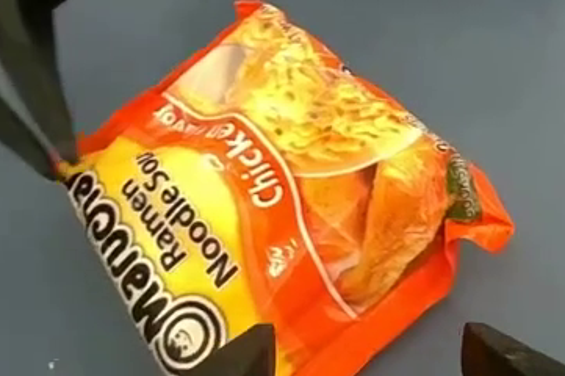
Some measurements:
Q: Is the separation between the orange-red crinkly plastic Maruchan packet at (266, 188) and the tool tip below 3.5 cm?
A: Nope
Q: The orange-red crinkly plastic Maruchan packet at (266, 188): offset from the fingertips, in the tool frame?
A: Left 2.9 cm / up 2.4 cm / forward 5.1 cm
